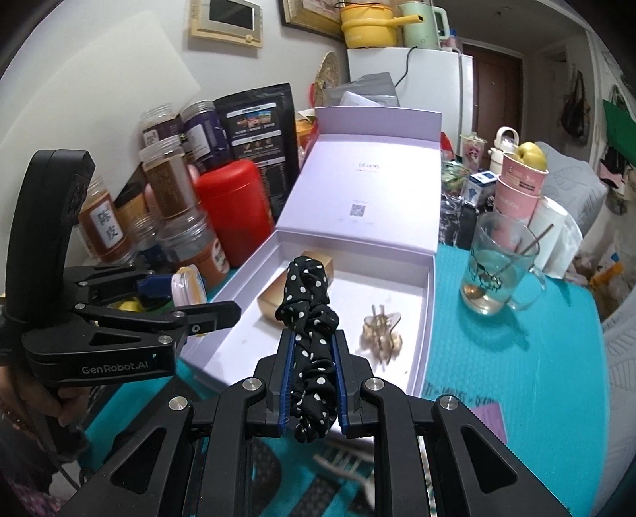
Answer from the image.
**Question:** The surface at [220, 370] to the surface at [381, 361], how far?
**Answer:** 17.5cm

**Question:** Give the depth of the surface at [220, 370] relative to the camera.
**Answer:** 24.4cm

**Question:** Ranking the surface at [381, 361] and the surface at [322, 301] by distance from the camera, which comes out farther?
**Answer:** the surface at [381, 361]

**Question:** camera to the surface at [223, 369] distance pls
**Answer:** 24.5cm

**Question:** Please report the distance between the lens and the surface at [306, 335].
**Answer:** 11.0cm

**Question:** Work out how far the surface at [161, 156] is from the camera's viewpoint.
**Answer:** 23.2cm

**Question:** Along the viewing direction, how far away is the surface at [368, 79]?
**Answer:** 44.2cm

